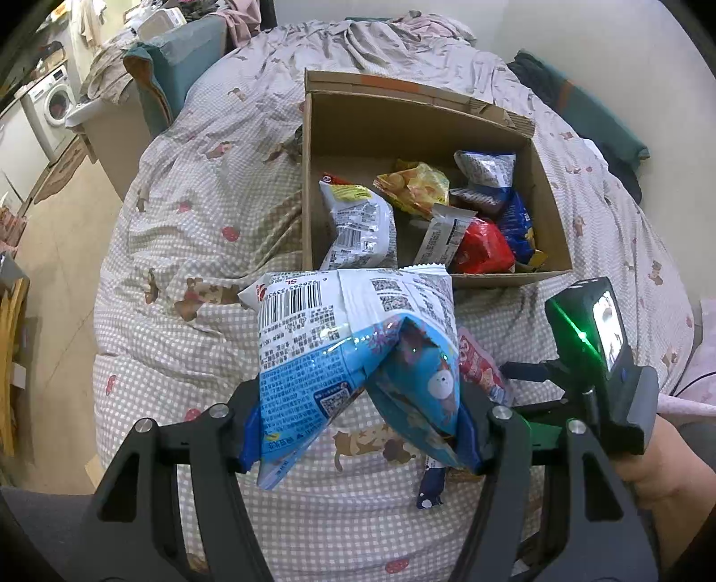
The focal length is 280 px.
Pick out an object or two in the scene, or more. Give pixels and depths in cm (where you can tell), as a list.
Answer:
- washing machine (49, 112)
- cardboard box (308, 188): 19.4 cm
- teal cushion (179, 76)
- checked cover (187, 233): 27.0 cm
- dark blue sachet (432, 486): 18.4 cm

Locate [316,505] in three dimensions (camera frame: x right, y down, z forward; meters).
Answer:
(-0.033, 0.168, 0.162)

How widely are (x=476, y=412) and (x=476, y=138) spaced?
32.1 cm

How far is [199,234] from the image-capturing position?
27.7cm

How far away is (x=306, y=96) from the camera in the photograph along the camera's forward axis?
0.691ft

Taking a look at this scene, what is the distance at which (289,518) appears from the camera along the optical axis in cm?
15.1

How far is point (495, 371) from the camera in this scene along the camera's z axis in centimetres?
25.4

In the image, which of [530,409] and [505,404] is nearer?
[530,409]

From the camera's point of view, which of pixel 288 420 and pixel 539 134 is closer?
pixel 288 420

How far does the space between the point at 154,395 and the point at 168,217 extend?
229 millimetres

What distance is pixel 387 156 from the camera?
32.3 cm

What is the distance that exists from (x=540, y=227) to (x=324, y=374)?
32.8 centimetres

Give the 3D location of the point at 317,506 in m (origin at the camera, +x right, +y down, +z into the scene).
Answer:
(-0.033, 0.169, 0.162)

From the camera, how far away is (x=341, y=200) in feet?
0.79

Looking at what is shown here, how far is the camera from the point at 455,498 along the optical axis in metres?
0.19

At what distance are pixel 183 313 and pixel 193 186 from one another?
0.19 m

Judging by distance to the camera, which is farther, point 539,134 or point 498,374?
point 539,134

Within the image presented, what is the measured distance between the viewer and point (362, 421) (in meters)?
0.21
